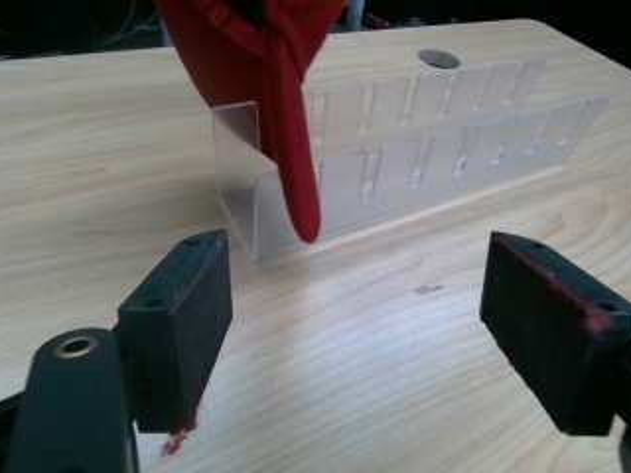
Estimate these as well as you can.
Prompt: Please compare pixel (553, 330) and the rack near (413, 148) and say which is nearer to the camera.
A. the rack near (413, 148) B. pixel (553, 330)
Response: B. pixel (553, 330)

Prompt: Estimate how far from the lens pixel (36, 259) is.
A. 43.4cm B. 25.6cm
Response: B. 25.6cm

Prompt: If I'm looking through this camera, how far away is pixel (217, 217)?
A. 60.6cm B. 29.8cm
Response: B. 29.8cm

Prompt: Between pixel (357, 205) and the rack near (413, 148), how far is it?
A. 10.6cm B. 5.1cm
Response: B. 5.1cm

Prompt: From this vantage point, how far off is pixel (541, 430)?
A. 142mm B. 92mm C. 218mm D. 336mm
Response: C. 218mm

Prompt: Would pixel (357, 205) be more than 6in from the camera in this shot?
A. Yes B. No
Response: A. Yes

